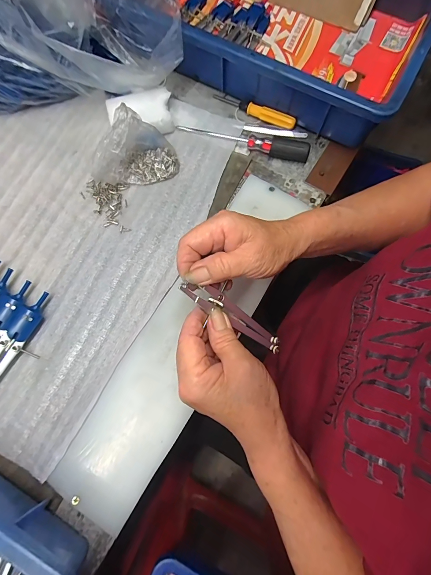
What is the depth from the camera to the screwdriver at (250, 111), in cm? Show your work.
Edge pixels: (212, 95), (295, 125)
True size across the view ≈ 12.1 cm
Apparent size = √((295 - 212)² + (125 - 95)²) = 88 px
Focal length ≈ 290 px
Depth = focal length × true size / apparent size = 290 × 12.1 / 88 = 39.9 cm
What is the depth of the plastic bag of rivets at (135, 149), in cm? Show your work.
Edge pixels: (93, 162), (179, 162)
True size across the view ≈ 10.2 cm
Apparent size = 179 - 93 = 86 px
Depth = focal length × true size / apparent size = 290 × 10.2 / 86 = 34.4 cm
